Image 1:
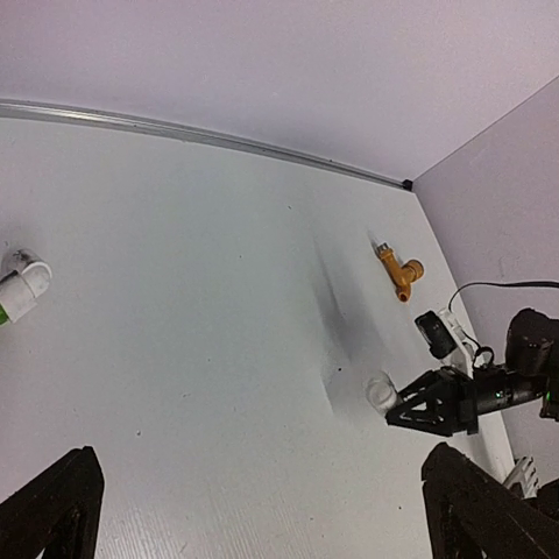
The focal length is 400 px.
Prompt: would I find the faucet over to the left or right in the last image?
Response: left

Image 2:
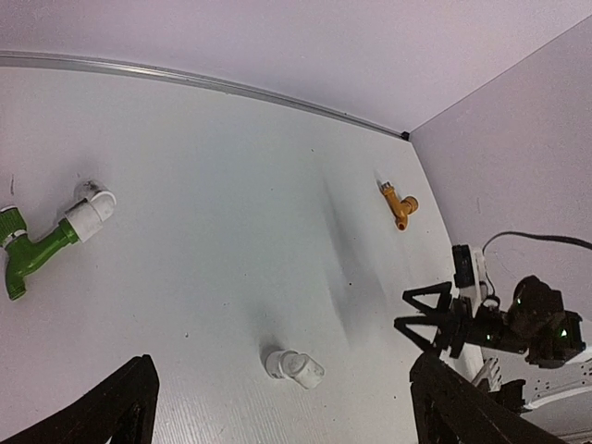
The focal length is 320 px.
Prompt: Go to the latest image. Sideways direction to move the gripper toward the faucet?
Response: left

